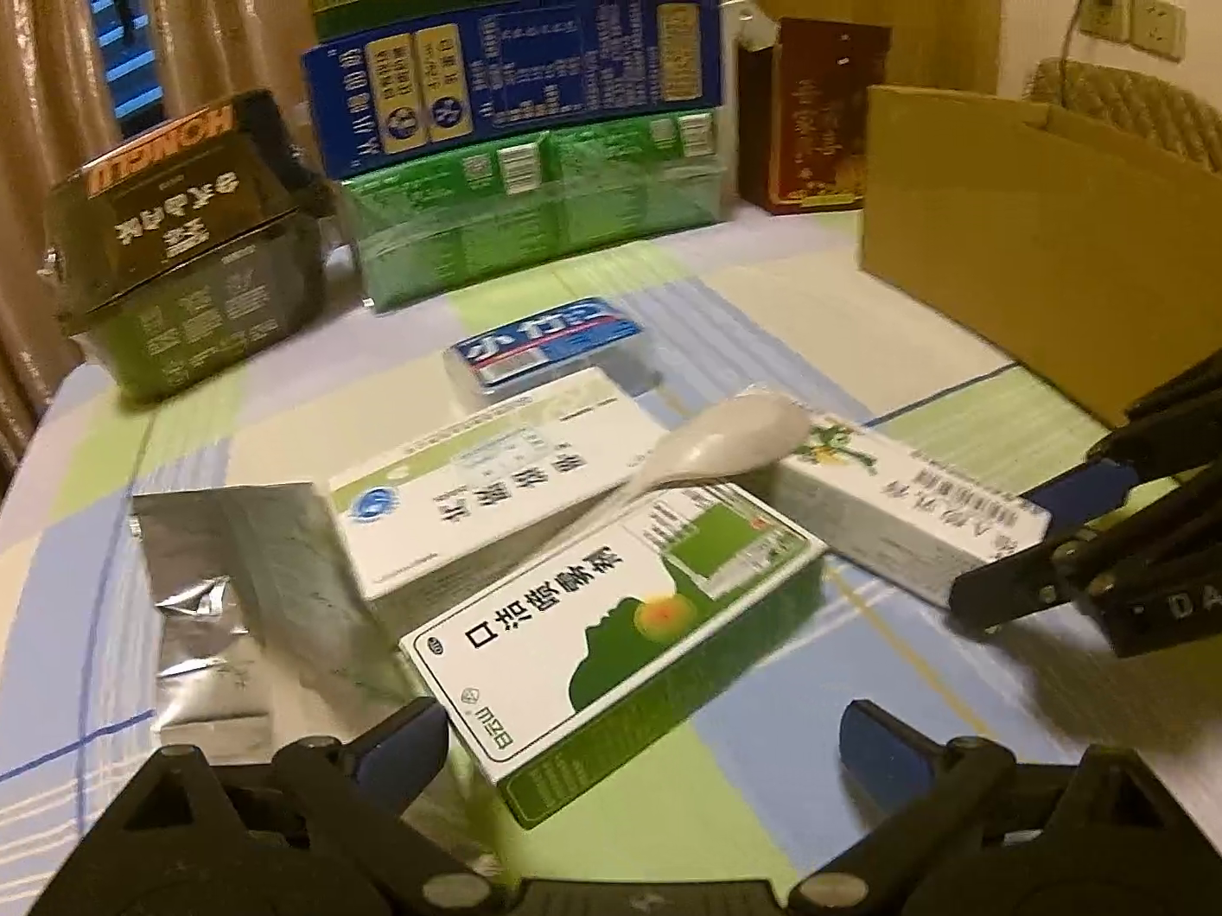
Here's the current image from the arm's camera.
Operator: What is the Euclidean distance between the cardboard box at (594, 649) and the white spoon at (756, 427) in m?
Robot: 0.095
Operator: Looking at the picture, what's the actual width of the cardboard box at (594, 649) in m?
Robot: 0.059
Operator: Which sits further from the lens, the white spoon or the cardboard box at (594, 649)?
Robot: white spoon
